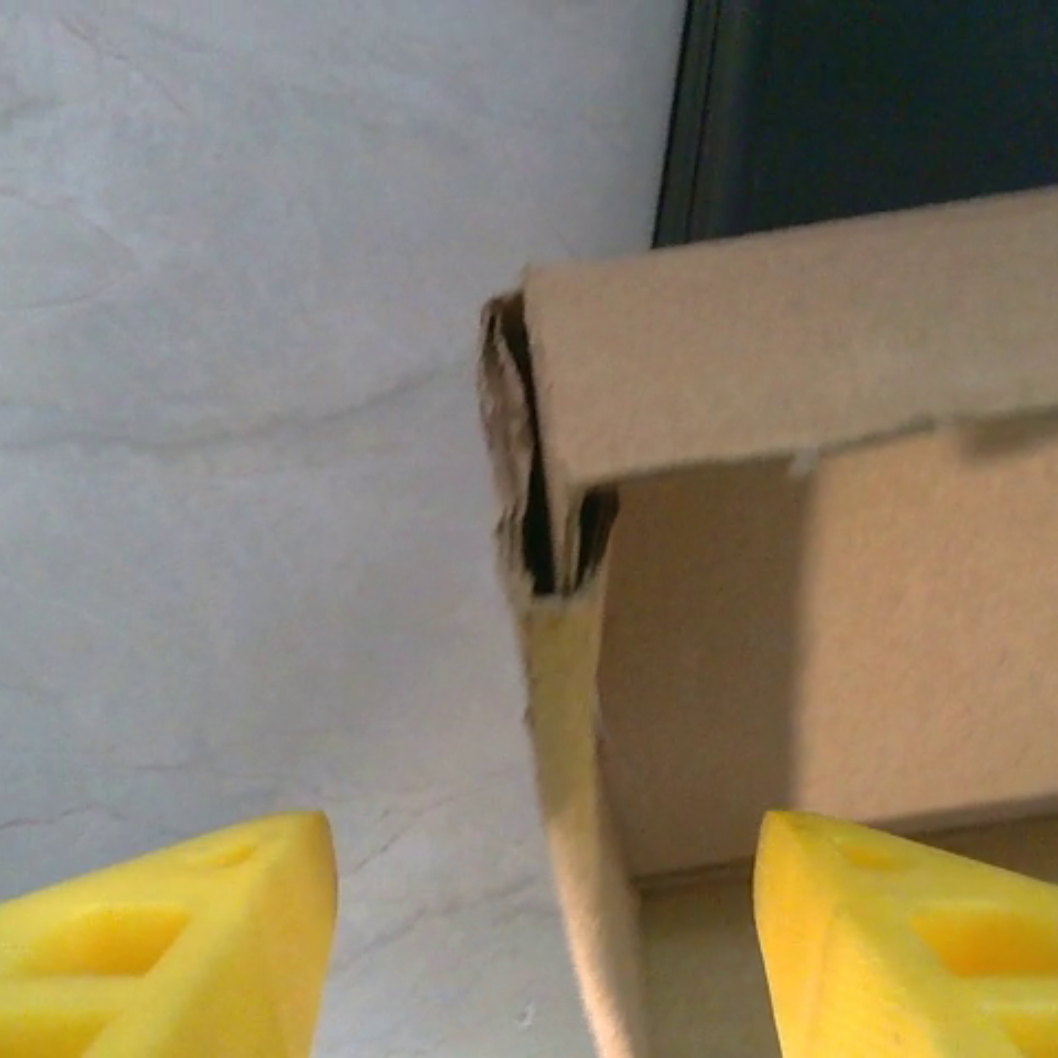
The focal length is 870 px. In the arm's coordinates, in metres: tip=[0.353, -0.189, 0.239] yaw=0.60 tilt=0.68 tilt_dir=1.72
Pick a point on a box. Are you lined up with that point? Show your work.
Box: at (878, 527)
Where the gripper would land if it went straight down: (335, 725)
Error right in the image ≈ 0.050 m
Error up in the image ≈ 0.038 m
Image right, in the arm's axes = (cos(yaw), sin(yaw)) = (cos(0.60), sin(0.60)) = (0.825, 0.565)
Image up, in the arm's axes = (-sin(yaw), cos(yaw)) = (-0.565, 0.825)
Move = error right * image right + error up * image up = 0.050 * (0.825, 0.565) + 0.038 * (-0.565, 0.825) = (0.020, 0.060) m
Target = tip + move = (0.353, -0.189) + (0.020, 0.060) = (0.373, -0.129) m
Distance to move = sqrt(0.020^2 + 0.060^2) = 0.063 m
Lined up (within 0.02 m)? 0.063 >= 0.02, so no
